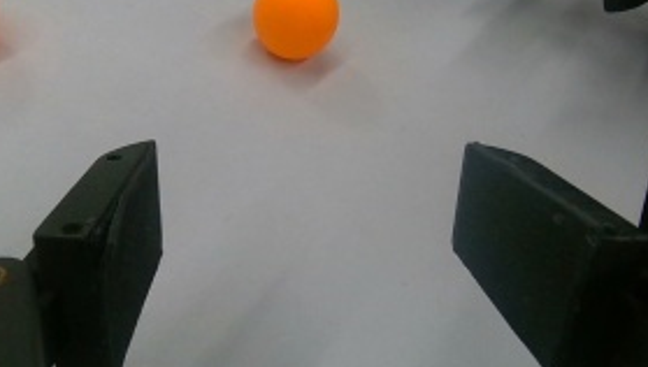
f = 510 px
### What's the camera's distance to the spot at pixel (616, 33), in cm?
34.4 centimetres

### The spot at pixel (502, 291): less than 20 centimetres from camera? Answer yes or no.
yes

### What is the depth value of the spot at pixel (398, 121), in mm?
239 millimetres

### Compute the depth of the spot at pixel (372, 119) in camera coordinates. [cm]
23.5 centimetres

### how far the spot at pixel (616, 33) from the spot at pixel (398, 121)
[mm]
196 millimetres

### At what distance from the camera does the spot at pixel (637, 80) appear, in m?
0.314 metres

